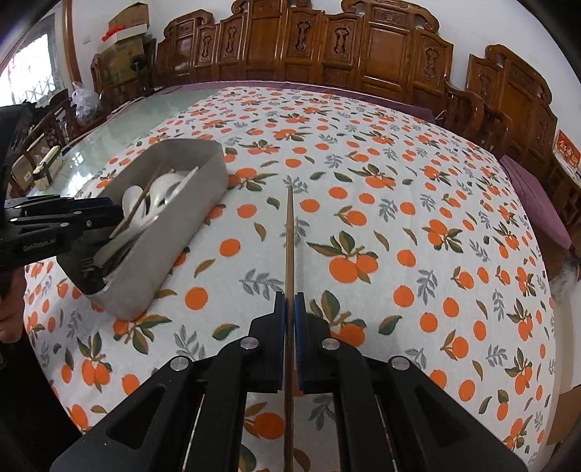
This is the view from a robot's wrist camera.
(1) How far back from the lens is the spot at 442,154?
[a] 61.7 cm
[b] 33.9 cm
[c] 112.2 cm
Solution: [b] 33.9 cm
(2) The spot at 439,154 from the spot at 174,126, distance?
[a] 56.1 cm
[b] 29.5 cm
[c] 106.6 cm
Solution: [a] 56.1 cm
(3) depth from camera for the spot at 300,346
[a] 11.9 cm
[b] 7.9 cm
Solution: [b] 7.9 cm
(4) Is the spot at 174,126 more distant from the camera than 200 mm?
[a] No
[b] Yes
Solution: [b] Yes
